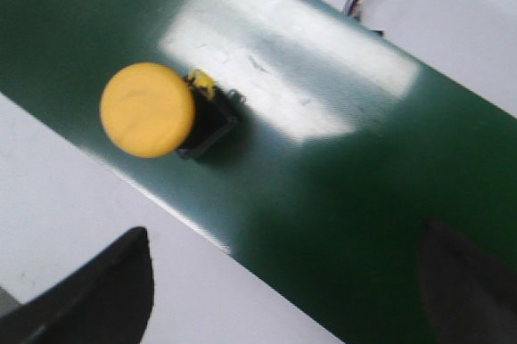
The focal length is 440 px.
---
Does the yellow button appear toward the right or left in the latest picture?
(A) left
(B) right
A
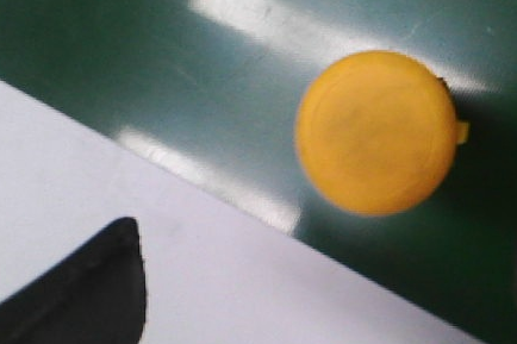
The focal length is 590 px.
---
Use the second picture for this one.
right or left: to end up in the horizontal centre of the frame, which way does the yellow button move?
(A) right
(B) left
B
